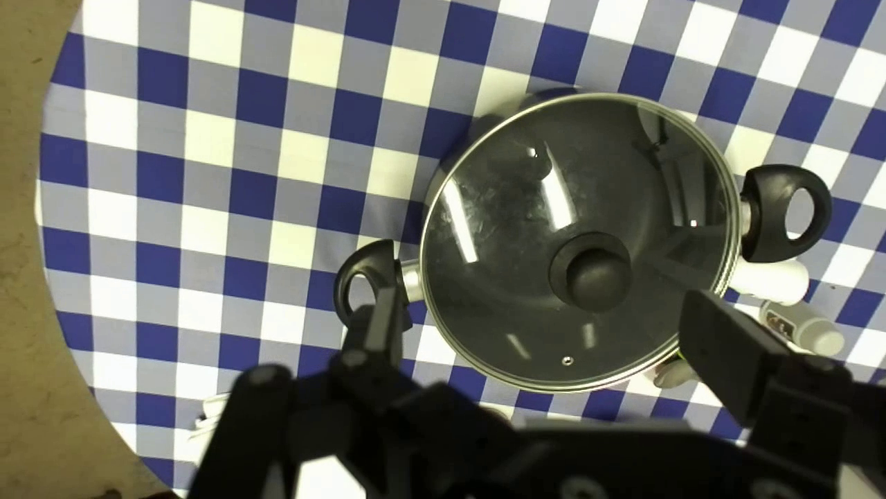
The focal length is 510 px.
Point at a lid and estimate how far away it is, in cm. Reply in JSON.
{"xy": [583, 222], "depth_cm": 39.8}
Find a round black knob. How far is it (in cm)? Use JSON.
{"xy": [598, 271], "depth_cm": 34.9}
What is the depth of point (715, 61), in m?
0.452
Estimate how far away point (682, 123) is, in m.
0.362
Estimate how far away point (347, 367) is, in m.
0.111
